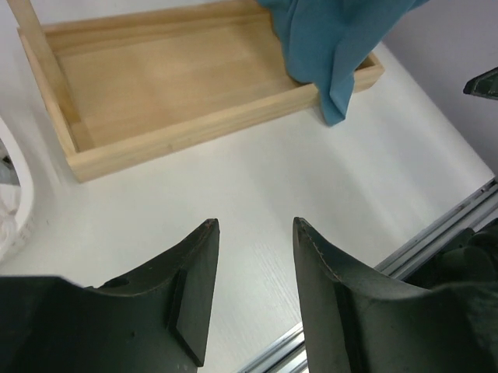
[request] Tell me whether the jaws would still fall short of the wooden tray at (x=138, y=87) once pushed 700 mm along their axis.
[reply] no
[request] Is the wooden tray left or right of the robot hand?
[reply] left
